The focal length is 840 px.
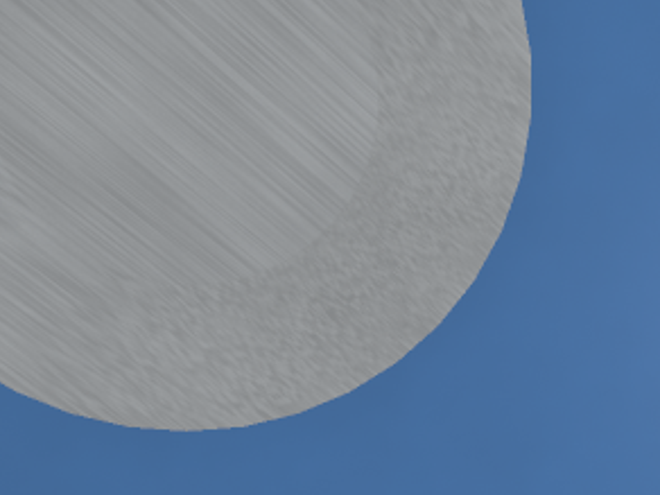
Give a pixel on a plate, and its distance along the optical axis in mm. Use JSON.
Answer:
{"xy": [159, 64], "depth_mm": 249}

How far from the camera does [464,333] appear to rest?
0.277 meters

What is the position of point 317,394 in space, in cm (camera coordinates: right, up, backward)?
(-0.3, -4.6, -26.2)

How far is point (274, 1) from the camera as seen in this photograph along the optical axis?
24.4 centimetres

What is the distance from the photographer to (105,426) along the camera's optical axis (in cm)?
28.6

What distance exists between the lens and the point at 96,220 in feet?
0.861

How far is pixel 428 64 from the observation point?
9.56 inches

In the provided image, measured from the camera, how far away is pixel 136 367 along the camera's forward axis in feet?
0.870

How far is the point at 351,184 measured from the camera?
259 mm

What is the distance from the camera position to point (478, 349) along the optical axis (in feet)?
0.914
